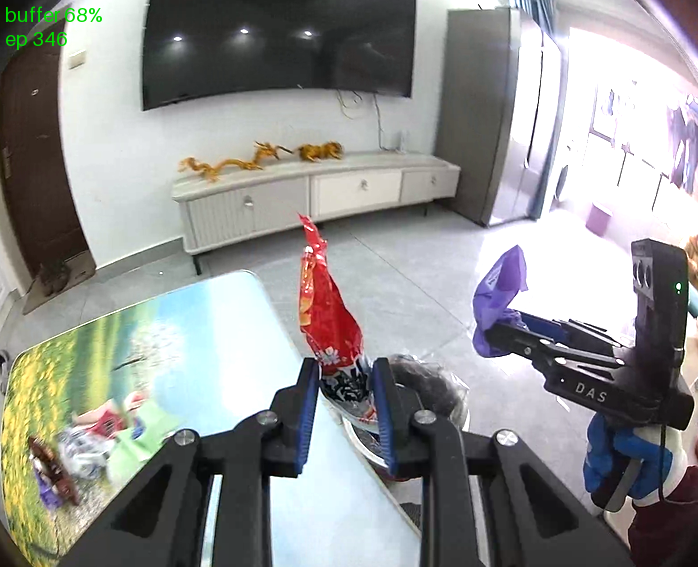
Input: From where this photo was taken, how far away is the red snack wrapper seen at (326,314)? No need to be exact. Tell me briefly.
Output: Depth: 11 cm.
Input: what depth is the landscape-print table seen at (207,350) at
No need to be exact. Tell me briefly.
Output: Somewhere near 31 cm.
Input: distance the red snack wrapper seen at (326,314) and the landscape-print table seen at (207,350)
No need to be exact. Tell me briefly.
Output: 27 cm or so.
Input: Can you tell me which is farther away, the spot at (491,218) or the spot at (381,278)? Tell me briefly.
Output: The spot at (491,218), I'd say.
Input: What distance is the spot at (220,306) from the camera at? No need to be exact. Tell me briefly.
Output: About 37 cm.
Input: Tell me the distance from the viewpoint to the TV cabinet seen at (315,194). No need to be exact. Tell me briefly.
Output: Somewhere near 131 cm.
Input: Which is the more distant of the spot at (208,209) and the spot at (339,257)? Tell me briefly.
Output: The spot at (339,257) is more distant.
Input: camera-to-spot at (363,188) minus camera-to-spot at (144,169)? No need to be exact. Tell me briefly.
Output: Around 46 cm deeper.
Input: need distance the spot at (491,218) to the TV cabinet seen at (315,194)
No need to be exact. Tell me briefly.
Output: ~128 cm
